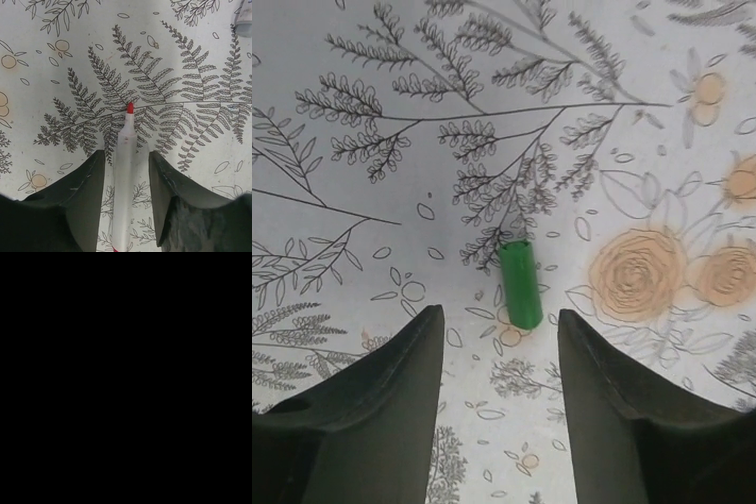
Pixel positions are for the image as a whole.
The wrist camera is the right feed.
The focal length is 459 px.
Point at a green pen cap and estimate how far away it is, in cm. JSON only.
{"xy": [520, 284], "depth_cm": 16.1}
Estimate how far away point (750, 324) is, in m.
0.194
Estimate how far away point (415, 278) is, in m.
0.161
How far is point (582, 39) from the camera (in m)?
0.145
